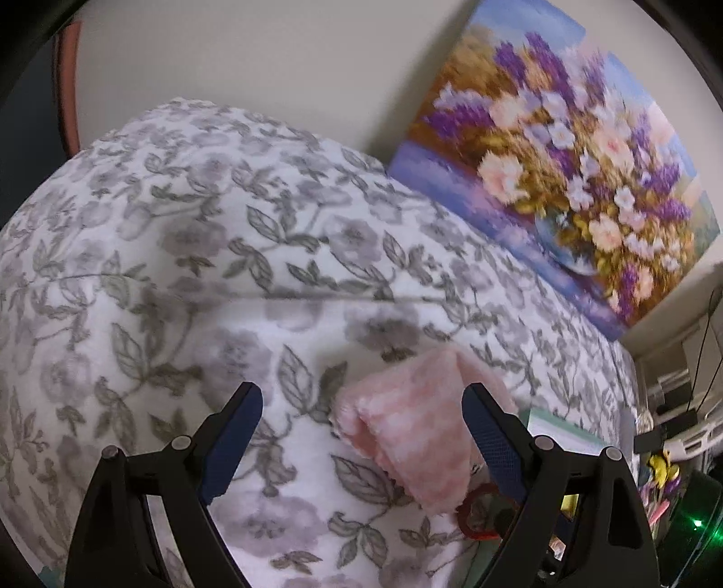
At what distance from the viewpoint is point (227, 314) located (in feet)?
0.667

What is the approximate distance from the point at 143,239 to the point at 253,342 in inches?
6.51

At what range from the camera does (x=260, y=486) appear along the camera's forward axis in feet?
0.517

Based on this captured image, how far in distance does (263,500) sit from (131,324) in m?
0.173

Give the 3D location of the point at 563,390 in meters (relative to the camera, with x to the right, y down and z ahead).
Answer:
(0.284, 0.111, 0.300)

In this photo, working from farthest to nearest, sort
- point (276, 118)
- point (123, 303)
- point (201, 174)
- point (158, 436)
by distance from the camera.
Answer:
1. point (276, 118)
2. point (201, 174)
3. point (123, 303)
4. point (158, 436)

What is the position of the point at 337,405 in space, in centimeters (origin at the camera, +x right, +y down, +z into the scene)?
(-1.4, 6.1, 16.9)

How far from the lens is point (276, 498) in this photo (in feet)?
0.513

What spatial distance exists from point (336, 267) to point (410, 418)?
0.162 meters

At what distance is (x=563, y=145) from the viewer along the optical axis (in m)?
0.254

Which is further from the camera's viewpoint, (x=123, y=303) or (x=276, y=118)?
(x=276, y=118)

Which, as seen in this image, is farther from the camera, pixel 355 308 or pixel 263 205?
pixel 263 205

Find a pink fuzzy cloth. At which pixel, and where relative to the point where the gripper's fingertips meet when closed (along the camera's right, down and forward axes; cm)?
[407, 433], offset (2.9, 4.0, 2.6)

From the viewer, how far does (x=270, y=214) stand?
0.276m

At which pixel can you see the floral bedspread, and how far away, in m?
(227, 271), 0.227 m

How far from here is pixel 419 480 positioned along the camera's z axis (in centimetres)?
14.8

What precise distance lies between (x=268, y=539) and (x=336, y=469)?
7.8 cm

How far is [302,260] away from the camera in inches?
10.22

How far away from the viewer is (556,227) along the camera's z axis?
1.110ft
